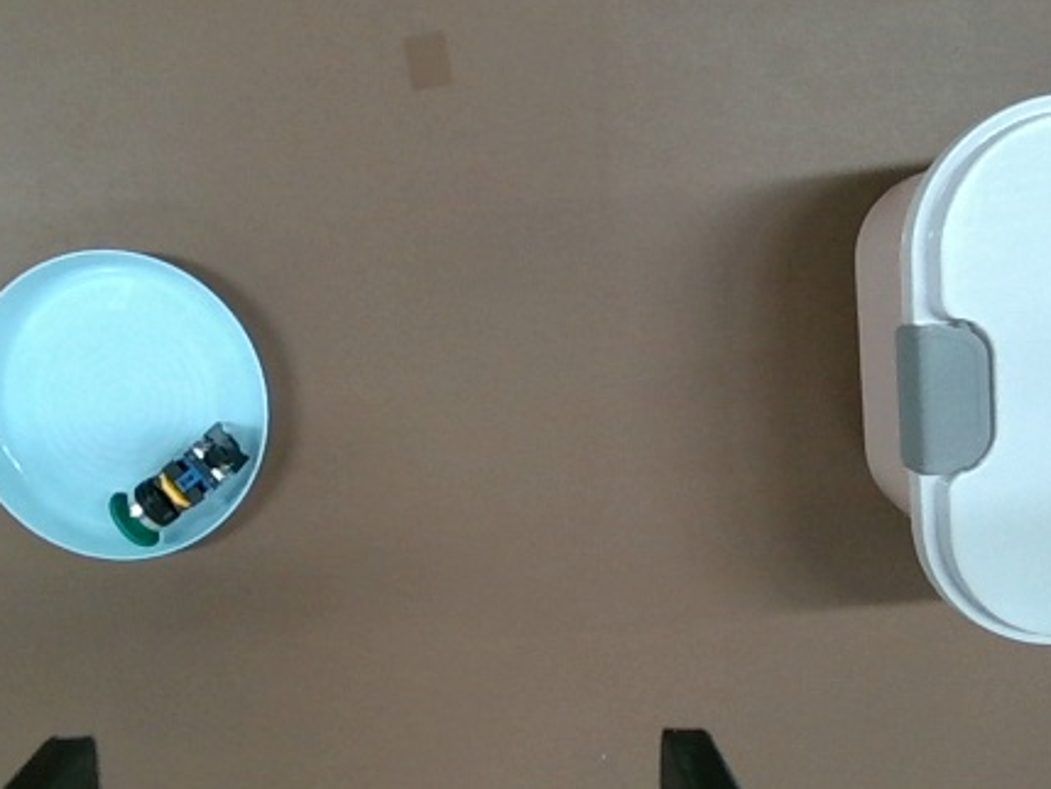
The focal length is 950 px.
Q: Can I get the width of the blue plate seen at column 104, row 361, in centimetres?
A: My estimate is 18.5 centimetres.
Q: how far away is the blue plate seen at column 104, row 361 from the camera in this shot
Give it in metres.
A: I'd estimate 0.570 metres.
